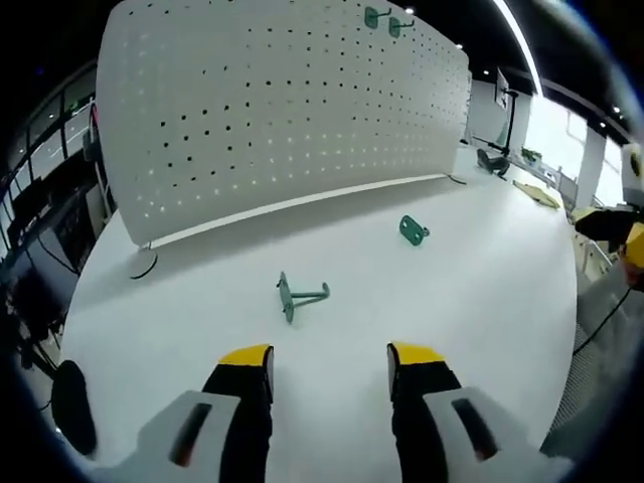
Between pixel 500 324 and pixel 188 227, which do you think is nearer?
pixel 500 324

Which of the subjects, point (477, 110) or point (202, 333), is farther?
point (477, 110)

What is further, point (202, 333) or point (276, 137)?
point (276, 137)

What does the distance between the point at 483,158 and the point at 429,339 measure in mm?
865

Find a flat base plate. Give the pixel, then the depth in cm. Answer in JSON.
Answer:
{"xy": [288, 298], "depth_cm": 16.1}

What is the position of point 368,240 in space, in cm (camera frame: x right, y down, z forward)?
(4.9, -0.7, 24.8)

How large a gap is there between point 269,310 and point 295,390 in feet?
0.236

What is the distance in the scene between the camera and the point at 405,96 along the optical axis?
0.290 metres

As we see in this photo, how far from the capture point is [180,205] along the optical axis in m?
0.220

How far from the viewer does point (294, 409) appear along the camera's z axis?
0.345ft

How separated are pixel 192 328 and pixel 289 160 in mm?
233

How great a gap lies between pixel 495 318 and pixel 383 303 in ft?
0.399

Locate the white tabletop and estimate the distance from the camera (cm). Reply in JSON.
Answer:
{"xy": [473, 292], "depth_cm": 18.2}

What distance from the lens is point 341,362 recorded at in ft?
0.438

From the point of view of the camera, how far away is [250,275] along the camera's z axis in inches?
7.79

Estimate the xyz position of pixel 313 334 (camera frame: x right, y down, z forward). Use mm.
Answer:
(-10, 66, 152)

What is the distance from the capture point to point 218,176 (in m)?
0.230

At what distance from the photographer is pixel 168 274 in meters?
0.190

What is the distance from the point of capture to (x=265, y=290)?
0.184m
